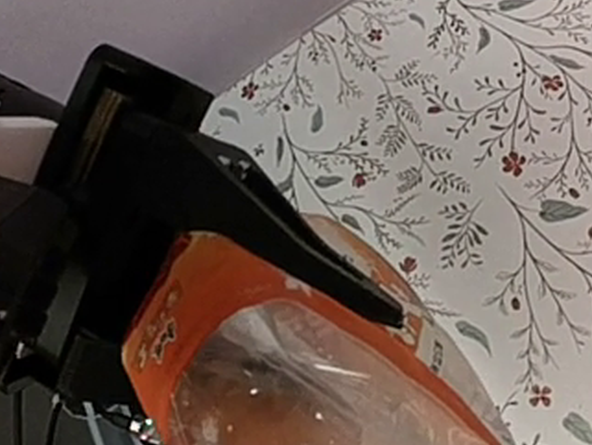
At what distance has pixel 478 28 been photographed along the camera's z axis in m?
0.489

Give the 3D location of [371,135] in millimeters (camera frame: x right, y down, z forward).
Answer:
(59, -68, 487)

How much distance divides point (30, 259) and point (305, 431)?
0.060m

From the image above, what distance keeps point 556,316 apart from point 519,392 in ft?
0.176

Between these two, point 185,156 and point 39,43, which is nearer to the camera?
point 185,156

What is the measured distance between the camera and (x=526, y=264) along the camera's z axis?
39.4cm

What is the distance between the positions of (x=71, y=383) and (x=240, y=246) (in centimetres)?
6.0

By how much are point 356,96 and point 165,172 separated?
380mm

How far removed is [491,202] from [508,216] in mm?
17

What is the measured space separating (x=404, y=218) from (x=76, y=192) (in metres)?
0.321

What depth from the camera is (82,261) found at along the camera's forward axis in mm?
153

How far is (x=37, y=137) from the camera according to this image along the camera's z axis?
0.145m

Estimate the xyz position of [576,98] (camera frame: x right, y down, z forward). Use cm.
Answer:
(20.5, -9.4, 42.7)

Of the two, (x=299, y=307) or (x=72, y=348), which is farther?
(x=72, y=348)

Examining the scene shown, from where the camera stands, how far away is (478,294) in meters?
0.399

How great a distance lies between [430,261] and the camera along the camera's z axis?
423mm

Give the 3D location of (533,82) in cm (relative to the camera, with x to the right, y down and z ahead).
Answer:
(17.9, -10.9, 44.7)

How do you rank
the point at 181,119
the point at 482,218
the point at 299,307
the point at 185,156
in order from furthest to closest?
the point at 482,218
the point at 181,119
the point at 185,156
the point at 299,307

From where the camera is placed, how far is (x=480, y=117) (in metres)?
0.454

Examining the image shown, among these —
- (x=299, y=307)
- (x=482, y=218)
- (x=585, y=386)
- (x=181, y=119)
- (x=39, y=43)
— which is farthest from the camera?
(x=39, y=43)

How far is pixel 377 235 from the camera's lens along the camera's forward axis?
449 mm

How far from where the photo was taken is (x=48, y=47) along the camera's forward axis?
1.690ft

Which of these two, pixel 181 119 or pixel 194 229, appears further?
pixel 181 119
